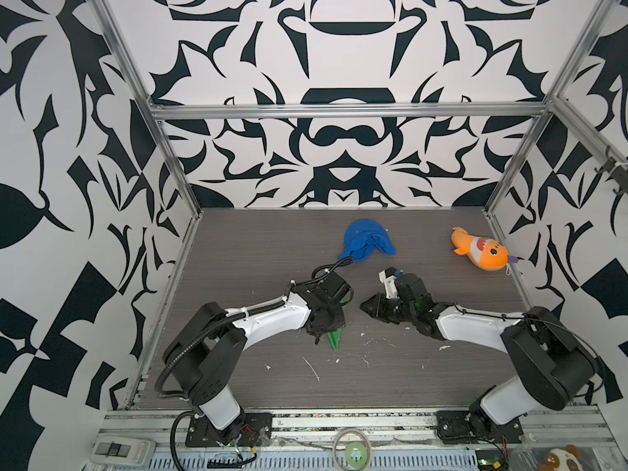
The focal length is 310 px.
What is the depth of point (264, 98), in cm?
93.8
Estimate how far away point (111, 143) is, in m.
0.807
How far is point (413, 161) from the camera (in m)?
1.119
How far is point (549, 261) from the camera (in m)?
0.961
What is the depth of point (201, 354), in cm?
45.6
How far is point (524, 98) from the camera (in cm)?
95.0
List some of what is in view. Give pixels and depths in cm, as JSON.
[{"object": "brown white plush toy", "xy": [563, 468], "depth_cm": 67.9}, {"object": "orange fish plush toy", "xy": [488, 254], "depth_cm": 99.8}, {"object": "small black electronics box", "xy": [493, 465], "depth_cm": 71.8}, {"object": "white tape roll", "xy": [334, 458], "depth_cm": 70.3}, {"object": "aluminium front rail", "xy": [123, 430], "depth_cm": 76.4}]
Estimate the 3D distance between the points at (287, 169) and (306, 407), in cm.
78.6
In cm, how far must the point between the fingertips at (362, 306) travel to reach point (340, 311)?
11.7
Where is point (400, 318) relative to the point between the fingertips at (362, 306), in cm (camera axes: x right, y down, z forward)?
8.4, 0.2, -12.6
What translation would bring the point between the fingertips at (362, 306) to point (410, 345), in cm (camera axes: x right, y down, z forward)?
13.7, 10.5, -1.9
